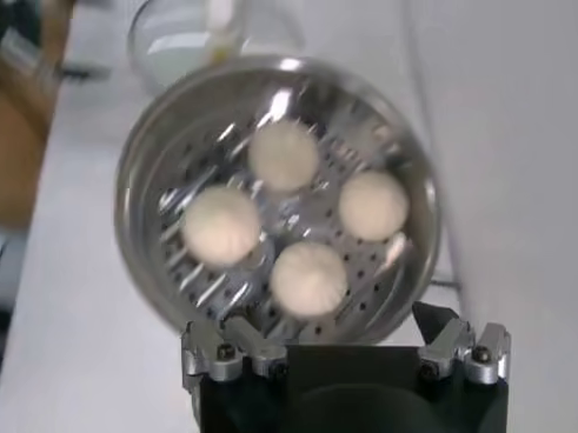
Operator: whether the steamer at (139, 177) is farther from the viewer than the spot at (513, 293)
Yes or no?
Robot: No.
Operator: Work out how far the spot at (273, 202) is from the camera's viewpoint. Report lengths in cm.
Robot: Around 38.8 centimetres.
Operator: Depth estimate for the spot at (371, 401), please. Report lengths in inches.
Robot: Around 5.0 inches.
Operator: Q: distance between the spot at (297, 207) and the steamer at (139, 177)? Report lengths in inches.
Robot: Around 5.8 inches.
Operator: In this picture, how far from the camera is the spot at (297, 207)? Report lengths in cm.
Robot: Around 39.0 centimetres.
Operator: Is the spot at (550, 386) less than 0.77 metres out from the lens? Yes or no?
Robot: Yes.
